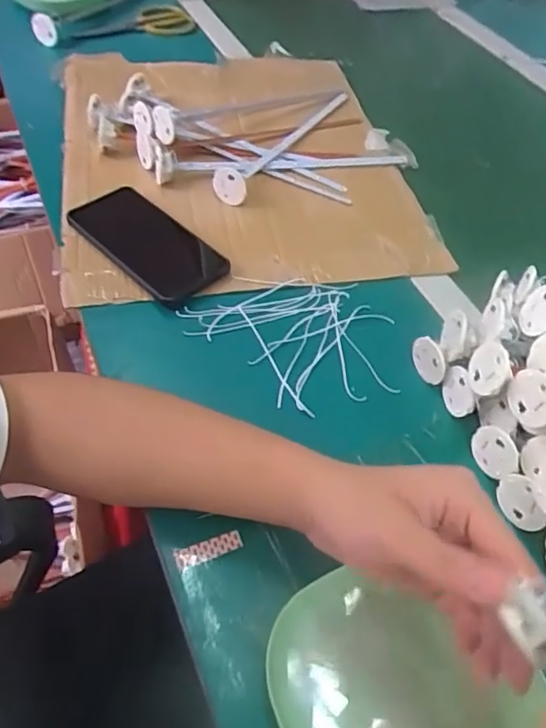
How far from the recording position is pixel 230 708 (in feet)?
1.052

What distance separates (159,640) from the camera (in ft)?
1.985

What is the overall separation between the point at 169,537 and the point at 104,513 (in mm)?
474

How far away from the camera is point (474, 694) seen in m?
0.329

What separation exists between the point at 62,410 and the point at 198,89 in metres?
0.565

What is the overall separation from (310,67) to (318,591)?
75.3cm

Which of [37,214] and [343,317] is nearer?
[343,317]

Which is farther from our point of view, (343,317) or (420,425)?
(343,317)

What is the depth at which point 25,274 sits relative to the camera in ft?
3.973

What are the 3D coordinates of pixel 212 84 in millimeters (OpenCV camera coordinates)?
(-82, -382, 775)

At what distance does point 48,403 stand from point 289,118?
0.532 meters

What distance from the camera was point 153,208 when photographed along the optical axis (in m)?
0.591

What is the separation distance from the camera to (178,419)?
35.1 centimetres

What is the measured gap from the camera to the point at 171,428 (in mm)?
348

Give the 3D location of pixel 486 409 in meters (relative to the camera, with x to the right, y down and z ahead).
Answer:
(0.166, 0.036, 0.441)

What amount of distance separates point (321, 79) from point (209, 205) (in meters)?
0.347

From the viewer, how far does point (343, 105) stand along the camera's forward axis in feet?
2.536

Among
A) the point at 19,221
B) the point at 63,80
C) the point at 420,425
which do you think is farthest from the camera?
the point at 19,221

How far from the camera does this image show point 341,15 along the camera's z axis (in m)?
1.129

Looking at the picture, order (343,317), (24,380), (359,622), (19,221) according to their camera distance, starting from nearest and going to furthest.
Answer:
(359,622), (24,380), (343,317), (19,221)

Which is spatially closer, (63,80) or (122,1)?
(63,80)

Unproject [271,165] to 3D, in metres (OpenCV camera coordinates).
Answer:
(-0.002, -0.231, 0.658)

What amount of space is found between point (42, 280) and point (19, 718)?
2.835 ft
